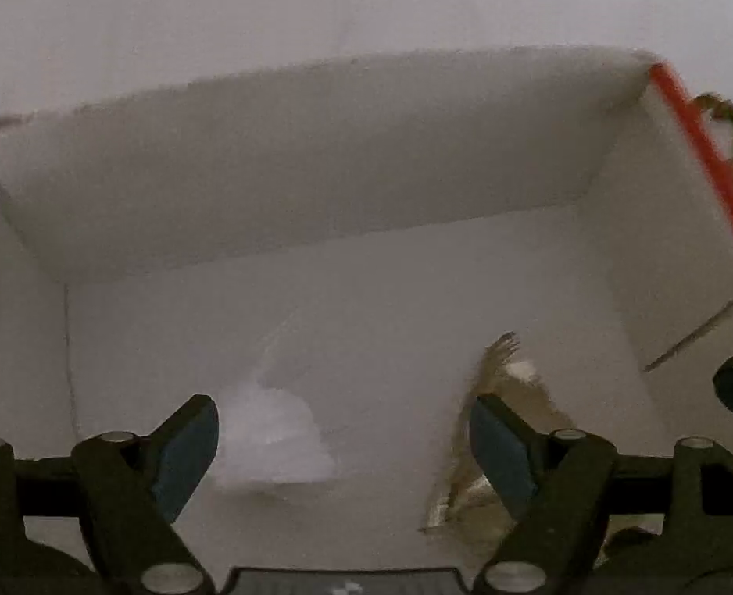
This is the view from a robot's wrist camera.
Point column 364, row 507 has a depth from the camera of 23.0 cm.
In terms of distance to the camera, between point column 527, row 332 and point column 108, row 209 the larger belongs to point column 527, row 332.
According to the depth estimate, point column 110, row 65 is 32.4 cm from the camera.
